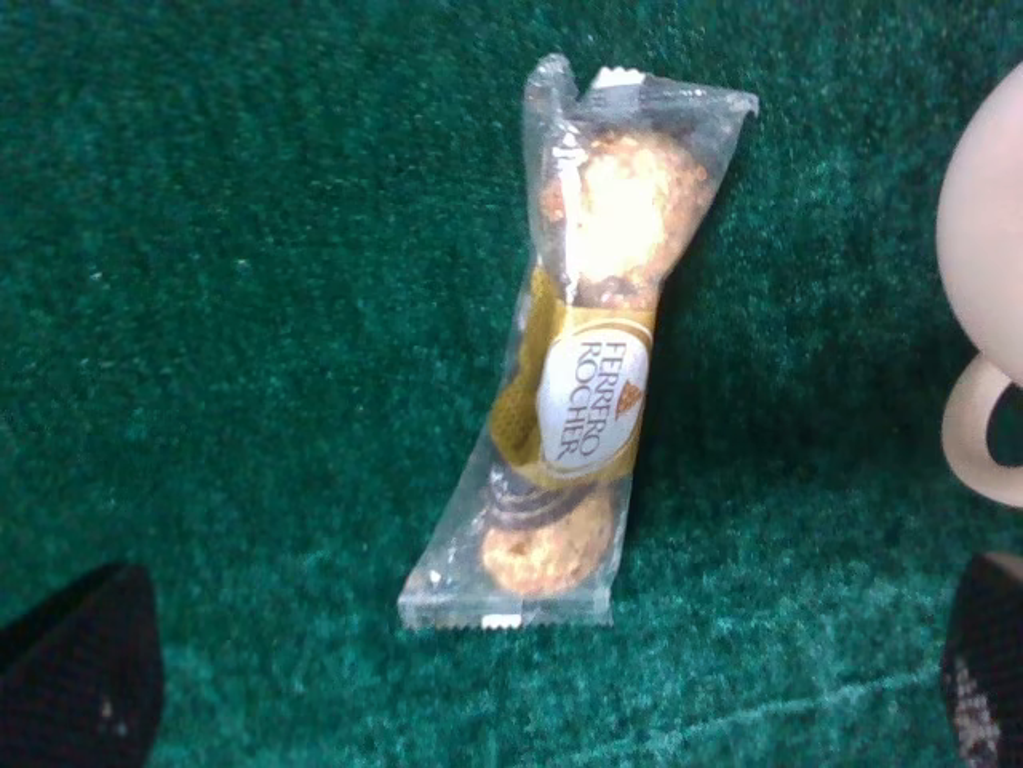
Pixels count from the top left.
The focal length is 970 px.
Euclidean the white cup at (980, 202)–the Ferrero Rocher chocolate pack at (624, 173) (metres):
0.07
